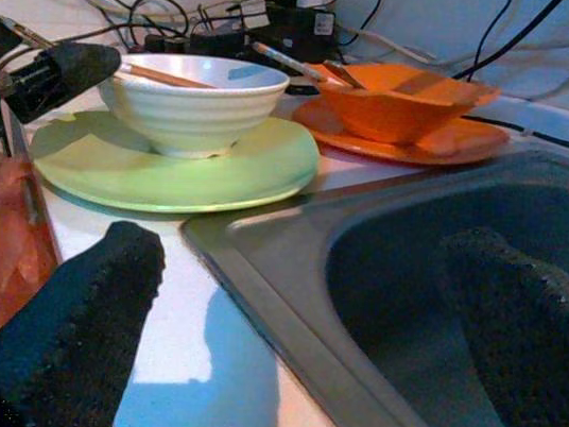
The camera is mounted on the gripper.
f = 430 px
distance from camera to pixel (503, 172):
15.9 inches
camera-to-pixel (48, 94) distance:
9.2 inches
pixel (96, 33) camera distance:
28.0 inches
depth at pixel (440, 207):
14.0 inches
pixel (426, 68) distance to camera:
24.3 inches
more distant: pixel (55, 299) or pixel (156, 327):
pixel (156, 327)
